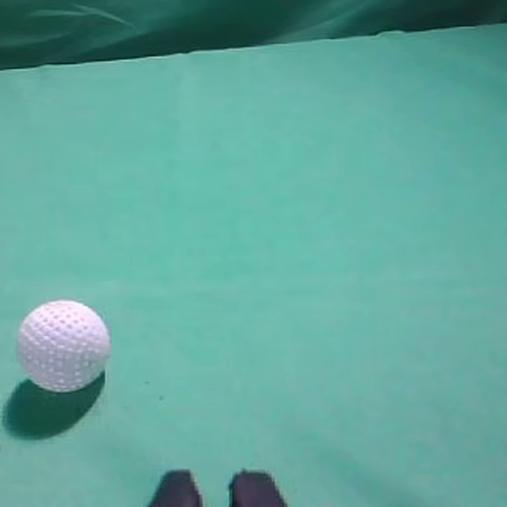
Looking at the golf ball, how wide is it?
40 millimeters, roughly.
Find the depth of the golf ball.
Approximately 325 millimeters.
